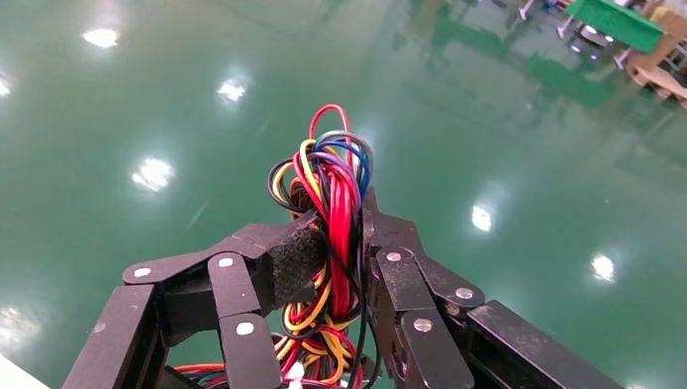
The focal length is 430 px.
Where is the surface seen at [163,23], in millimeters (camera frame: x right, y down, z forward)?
(-898, -856, 2101)

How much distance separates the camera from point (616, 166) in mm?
2719

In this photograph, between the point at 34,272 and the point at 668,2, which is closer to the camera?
the point at 34,272

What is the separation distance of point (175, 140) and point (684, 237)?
2.693 meters

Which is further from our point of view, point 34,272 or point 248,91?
point 248,91

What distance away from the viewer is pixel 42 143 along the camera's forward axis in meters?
1.400

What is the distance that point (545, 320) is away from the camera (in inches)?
67.23

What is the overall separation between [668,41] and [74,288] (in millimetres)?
4741

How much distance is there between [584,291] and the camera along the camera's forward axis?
1.889m

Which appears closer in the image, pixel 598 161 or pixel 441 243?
pixel 441 243

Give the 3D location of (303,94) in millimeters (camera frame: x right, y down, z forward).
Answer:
(-200, -493, 2123)

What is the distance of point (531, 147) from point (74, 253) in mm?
2323

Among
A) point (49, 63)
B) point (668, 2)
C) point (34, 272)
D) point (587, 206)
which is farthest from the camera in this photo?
point (668, 2)

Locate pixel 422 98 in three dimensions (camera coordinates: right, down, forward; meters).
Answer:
(0.444, -0.547, 2.484)

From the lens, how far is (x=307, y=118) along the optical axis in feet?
6.596

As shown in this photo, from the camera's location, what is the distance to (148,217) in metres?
1.372

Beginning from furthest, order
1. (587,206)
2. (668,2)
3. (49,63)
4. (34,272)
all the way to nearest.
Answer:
(668,2)
(587,206)
(49,63)
(34,272)

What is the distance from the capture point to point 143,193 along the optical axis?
4.666 ft

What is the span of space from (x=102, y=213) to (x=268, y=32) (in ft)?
4.899

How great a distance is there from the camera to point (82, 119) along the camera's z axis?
1529 millimetres

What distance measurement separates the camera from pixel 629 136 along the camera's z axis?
3091 mm

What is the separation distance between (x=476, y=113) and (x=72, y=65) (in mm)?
2089

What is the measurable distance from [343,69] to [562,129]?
148.4 cm
